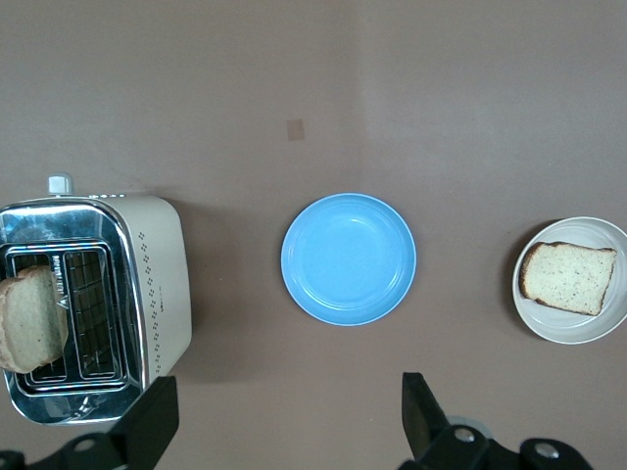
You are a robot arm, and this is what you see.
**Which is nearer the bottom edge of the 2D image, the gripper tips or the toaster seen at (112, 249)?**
The gripper tips

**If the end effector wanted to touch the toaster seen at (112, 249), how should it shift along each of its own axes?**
Left: 20.2 centimeters, then up: 3.2 centimeters, then forward: 22.9 centimeters

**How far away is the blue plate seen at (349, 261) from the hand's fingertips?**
About 41.6 centimeters

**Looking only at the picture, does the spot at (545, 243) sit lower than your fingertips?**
No

